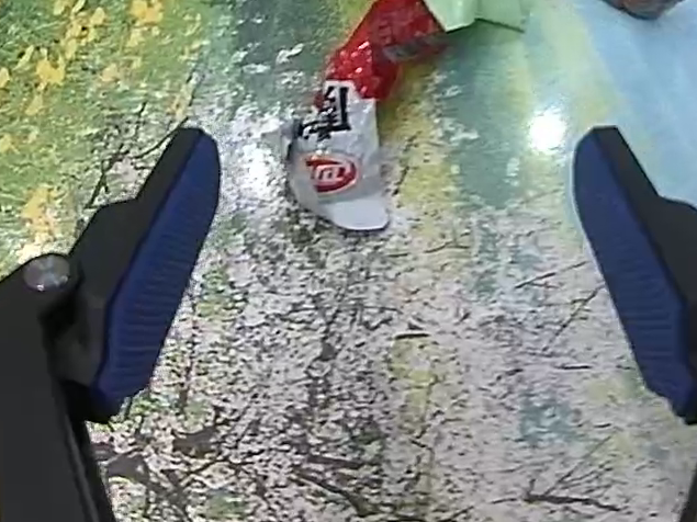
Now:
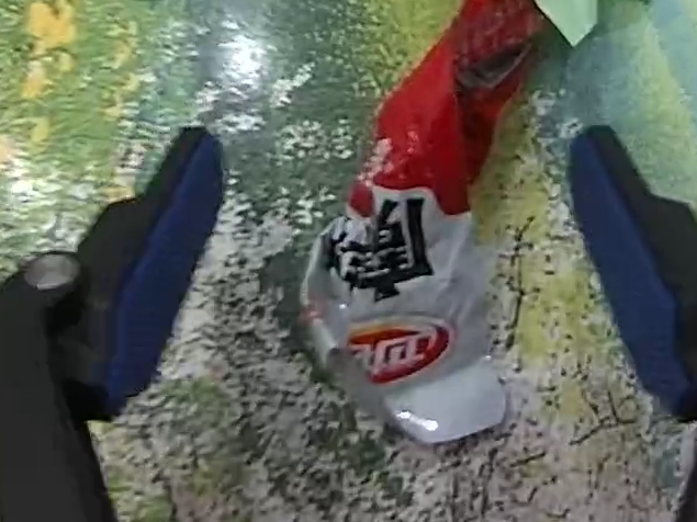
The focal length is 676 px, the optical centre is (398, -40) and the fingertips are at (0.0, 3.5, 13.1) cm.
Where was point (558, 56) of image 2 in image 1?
[453, 54]
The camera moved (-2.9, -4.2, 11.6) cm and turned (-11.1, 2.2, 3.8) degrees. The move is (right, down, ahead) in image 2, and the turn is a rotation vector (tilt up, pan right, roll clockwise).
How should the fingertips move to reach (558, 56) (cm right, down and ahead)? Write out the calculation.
In image 1: (453, 54)
Lens distortion: small
Without the rotation = (453, 54) rotated by (11.1, -2.2, -3.8) degrees = (428, -81)
Shift in y = -81 − 56 = -137 px
Pixels from centre = -81 − (-40) = -41 px
Depth = (focal length × move down − pixels from centre × move ahead) ÷ shift = (676 × (-4.2) − (-41) × 11.6) ÷ (-137) = (-2839.2 − (-475.6)) ÷ (-137) = -2363.6 ÷ (-137) = 17.3 cm
Right of the camera = (x − centre x) × depth ÷ focal length = (558 − 398) × 17.3 ÷ 676 = 4.1 cm
Down from the camera = (y − centre y) × depth ÷ focal length = (56 − (-40)) × 17.3 ÷ 676 = 2.5 cm
From the fingertips = (right, down, depth) − fingertips = (4.1, 2.5, 17.3) − (0.0, 3.5, 13.1) = (4.1, -1.0, 4.2) cm
Would closing now pinch that exact spot? no
